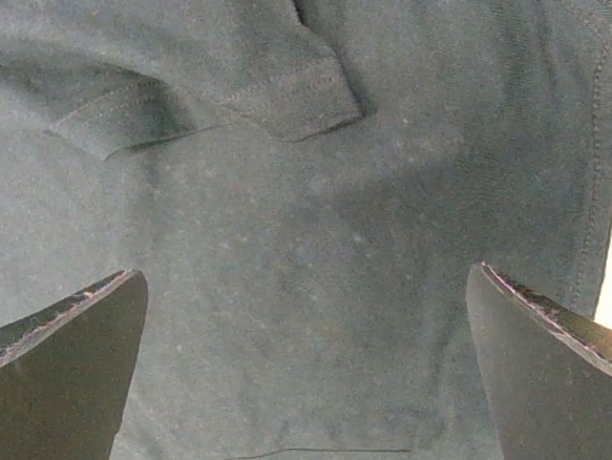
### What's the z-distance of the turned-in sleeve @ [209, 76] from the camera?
20.5 cm

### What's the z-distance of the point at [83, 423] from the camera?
11.3 cm

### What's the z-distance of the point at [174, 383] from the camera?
26.3 cm

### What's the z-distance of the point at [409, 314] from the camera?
20.7 cm

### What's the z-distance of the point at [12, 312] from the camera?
29.0 cm

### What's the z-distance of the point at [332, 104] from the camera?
19.3 cm

